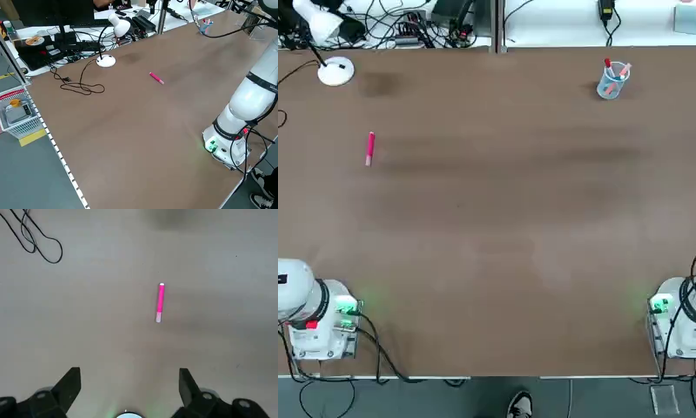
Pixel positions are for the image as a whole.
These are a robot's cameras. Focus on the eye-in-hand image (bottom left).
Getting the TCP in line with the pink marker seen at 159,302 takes 69 mm right and 42 mm up.
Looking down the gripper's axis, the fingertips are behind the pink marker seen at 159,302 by 419 mm.
